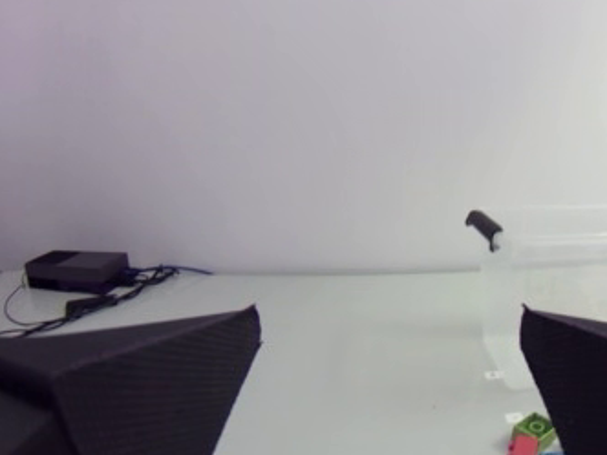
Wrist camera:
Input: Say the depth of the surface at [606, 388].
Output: About 2.2 inches.
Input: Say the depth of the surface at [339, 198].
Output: About 31.5 inches.
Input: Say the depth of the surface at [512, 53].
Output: About 26.5 inches.
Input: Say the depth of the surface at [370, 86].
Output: About 29.1 inches.
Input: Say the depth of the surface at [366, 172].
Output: About 30.7 inches.
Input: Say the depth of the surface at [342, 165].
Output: About 30.9 inches.
